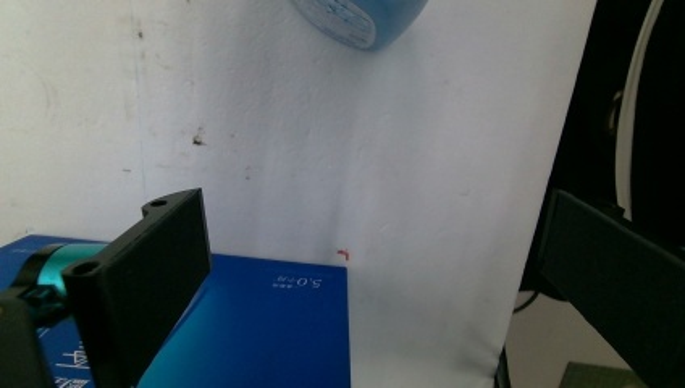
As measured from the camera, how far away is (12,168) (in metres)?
0.250

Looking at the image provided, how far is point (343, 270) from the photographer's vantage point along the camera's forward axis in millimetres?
270

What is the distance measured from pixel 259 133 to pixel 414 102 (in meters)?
0.110

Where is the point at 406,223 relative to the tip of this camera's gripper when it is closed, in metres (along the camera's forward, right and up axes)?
(0.155, 0.039, -0.015)

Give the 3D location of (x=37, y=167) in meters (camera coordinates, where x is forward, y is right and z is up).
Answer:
(0.250, -0.219, 0.019)

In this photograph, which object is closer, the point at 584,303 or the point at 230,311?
the point at 584,303

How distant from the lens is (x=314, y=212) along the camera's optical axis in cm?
26.4

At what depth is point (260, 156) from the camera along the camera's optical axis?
251 millimetres

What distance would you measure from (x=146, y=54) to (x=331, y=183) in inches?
5.94

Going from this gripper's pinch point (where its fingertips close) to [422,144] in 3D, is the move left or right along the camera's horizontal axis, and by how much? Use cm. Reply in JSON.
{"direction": "right", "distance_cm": 4.7}

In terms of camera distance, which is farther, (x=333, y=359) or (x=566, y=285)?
(x=333, y=359)

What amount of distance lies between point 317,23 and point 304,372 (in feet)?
0.652

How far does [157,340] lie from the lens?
0.075m

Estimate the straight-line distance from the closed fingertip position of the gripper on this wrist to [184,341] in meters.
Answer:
0.131

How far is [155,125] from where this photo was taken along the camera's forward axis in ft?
0.797

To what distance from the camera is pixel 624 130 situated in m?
0.320

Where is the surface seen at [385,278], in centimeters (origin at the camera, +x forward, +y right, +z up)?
(28.2, 3.4, -6.8)

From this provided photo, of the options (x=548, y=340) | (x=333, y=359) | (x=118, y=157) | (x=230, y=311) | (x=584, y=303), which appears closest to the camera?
(x=584, y=303)

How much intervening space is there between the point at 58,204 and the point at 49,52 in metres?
0.106

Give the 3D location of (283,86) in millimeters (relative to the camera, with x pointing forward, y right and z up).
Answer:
(238, -40, 73)

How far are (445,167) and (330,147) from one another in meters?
0.085

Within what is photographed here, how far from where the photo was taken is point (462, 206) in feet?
0.870

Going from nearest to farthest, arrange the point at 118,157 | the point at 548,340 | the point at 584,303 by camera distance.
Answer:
the point at 584,303 < the point at 118,157 < the point at 548,340

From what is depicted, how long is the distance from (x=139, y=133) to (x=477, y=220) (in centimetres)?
25.5

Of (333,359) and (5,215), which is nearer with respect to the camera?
(333,359)

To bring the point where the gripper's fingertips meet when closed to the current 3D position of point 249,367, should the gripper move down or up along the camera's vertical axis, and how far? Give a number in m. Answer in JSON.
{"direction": "down", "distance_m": 0.076}

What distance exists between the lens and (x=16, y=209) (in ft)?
0.848
